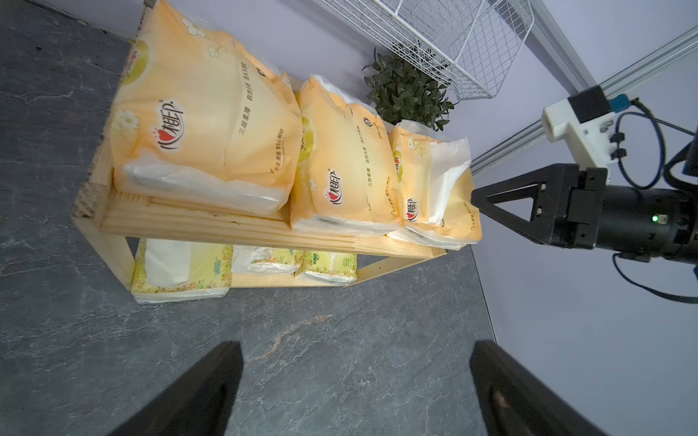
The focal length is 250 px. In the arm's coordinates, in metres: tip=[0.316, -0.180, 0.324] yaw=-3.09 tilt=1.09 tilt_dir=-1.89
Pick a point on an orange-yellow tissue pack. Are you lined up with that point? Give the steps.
Orange-yellow tissue pack: at (202, 135)
Going straight down, the gripper lands at: (216, 357)
Offset right in the picture ≈ -0.073 m
Offset up in the picture ≈ 0.109 m
Picture right, in the arm's axes = (cos(yaw), sin(yaw)) = (cos(-3.09), sin(-3.09)) = (-0.999, -0.052)
Picture up, in the arm's axes = (-sin(yaw), cos(yaw)) = (0.052, -0.999)
Move = offset right · picture right + offset up · picture up = -0.073 · (-0.999, -0.052) + 0.109 · (0.052, -0.999) = (0.079, -0.105) m
New position = tip + move = (0.316, -0.180) + (0.079, -0.105) = (0.395, -0.285) m
Length of the move = √(0.079² + (-0.105)²) = 0.131 m
Lined up (within 0.02 m)? 0.131 ≥ 0.02, so no
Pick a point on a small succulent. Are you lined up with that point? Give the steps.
Small succulent: at (408, 96)
Going straight down, the gripper lands at: (216, 357)
Offset right in the picture ≈ 0.184 m
Offset up in the picture ≈ 0.378 m
Picture right, in the arm's axes = (cos(yaw), sin(yaw)) = (cos(-3.09), sin(-3.09)) = (-0.999, -0.052)
Picture up, in the arm's axes = (-sin(yaw), cos(yaw)) = (0.052, -0.999)
Move = offset right · picture right + offset up · picture up = 0.184 · (-0.999, -0.052) + 0.378 · (0.052, -0.999) = (-0.164, -0.387) m
New position = tip + move = (0.316, -0.180) + (-0.164, -0.387) = (0.152, -0.567) m
Length of the move = √((-0.164)² + (-0.387)²) = 0.420 m
Lined up (within 0.02 m)? 0.420 ≥ 0.02, so no
